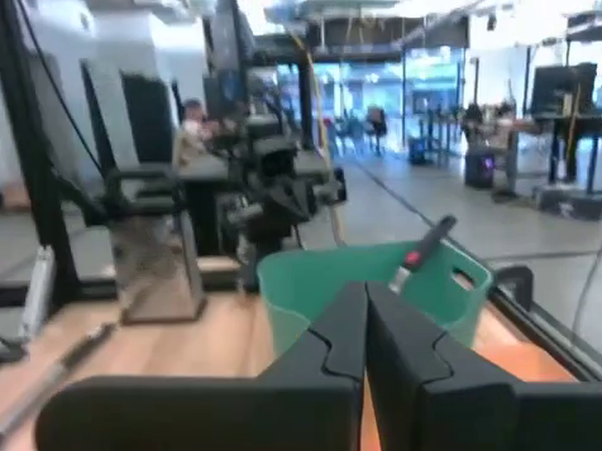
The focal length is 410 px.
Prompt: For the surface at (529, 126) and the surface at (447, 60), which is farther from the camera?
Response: The surface at (447, 60)

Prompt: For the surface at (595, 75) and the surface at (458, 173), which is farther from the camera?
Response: The surface at (458, 173)

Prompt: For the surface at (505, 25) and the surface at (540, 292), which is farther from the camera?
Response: The surface at (505, 25)

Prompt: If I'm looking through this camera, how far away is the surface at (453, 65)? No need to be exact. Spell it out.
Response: Five hundred thirty-nine centimetres

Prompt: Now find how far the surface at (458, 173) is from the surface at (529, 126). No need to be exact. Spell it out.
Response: One hundred thirty-one centimetres

